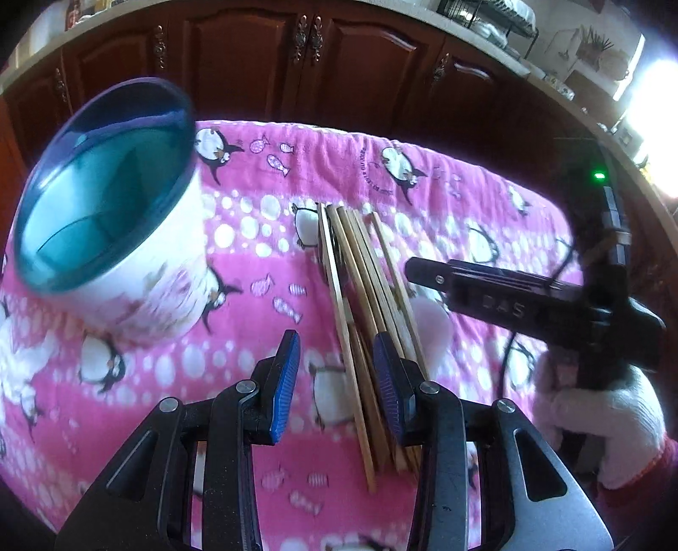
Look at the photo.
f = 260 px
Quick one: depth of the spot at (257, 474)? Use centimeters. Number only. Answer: 12.6
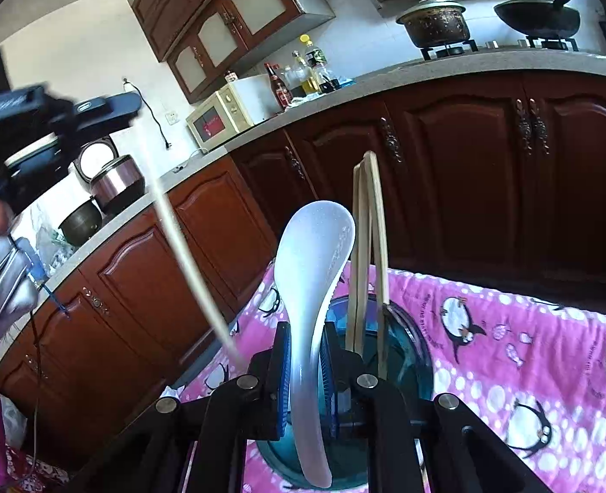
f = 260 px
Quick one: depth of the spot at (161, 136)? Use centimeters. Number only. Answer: 139.7
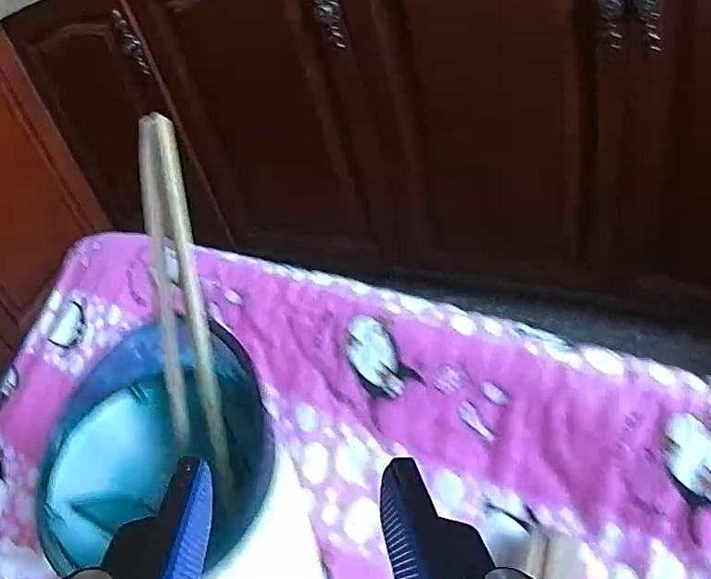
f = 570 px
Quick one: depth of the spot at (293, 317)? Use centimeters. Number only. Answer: 36.6
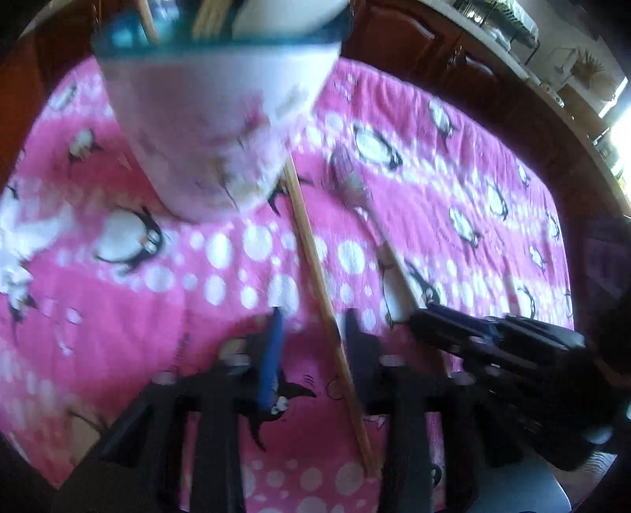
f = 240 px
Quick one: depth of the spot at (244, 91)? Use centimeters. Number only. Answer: 6.3
